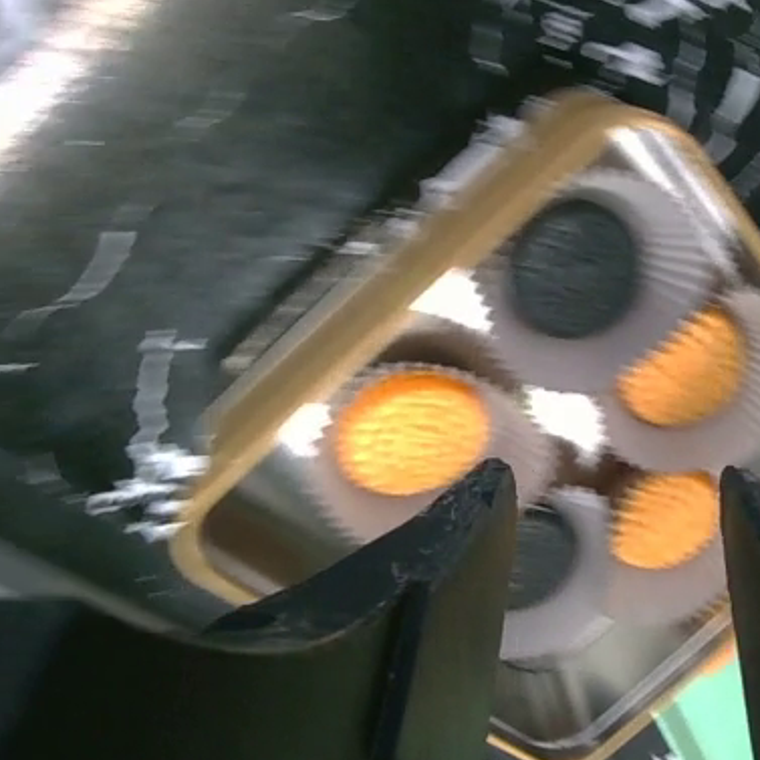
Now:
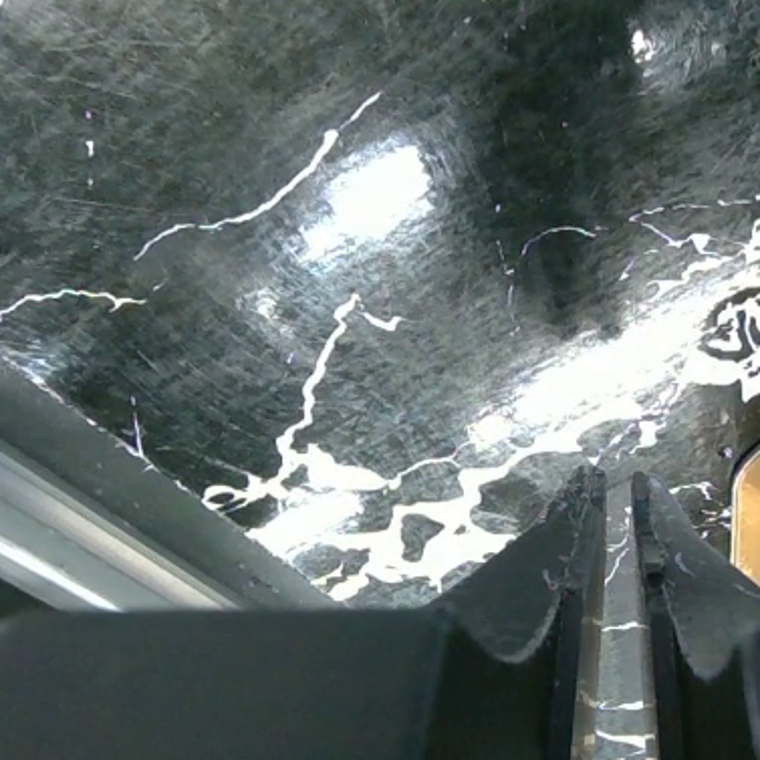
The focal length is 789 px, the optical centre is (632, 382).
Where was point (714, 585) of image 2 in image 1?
on the gripper
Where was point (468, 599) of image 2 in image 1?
on the gripper
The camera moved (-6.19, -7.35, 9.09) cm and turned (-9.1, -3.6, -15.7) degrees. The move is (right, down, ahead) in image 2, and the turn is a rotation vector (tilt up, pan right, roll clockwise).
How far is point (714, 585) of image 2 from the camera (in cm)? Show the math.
Same point in image 1: it moves with the camera, so can't triangulate
Depth ≈ 9.0 cm
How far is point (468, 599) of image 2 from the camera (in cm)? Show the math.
Same point in image 1: it moves with the camera, so can't triangulate
Depth ≈ 8.4 cm
